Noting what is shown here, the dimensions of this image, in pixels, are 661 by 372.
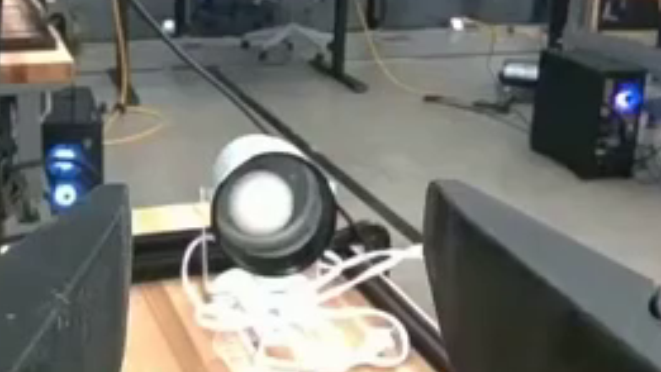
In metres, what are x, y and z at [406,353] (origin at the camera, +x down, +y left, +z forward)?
(0.141, -0.062, 0.745)

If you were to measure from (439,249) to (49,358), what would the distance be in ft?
0.18

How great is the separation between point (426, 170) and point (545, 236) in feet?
11.94

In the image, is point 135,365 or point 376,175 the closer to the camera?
point 135,365

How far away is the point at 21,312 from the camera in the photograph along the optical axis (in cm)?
6.9

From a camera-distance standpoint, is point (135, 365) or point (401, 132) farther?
point (401, 132)

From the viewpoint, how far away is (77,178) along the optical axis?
7.447 ft

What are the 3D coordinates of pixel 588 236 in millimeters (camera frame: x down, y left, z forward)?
(172, -920, 3189)

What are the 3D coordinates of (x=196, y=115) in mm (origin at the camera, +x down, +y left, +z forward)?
(-364, 695, 4195)

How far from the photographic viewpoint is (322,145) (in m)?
3.92

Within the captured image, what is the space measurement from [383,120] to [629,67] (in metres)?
1.23

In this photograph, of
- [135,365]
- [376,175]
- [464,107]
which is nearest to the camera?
[135,365]

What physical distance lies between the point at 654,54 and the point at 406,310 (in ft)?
10.43

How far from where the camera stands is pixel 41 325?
6.7cm

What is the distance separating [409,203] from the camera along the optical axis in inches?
131.71

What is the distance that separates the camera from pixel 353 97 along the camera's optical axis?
471.9 centimetres

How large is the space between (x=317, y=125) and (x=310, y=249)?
345.8 cm

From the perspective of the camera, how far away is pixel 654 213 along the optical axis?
3432 millimetres

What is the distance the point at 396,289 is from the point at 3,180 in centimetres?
38.2

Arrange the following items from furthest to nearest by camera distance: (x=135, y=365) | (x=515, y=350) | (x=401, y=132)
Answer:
(x=401, y=132), (x=135, y=365), (x=515, y=350)

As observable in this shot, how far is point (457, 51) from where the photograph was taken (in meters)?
5.61

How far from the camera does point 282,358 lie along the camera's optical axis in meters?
0.71

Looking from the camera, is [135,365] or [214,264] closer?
[135,365]
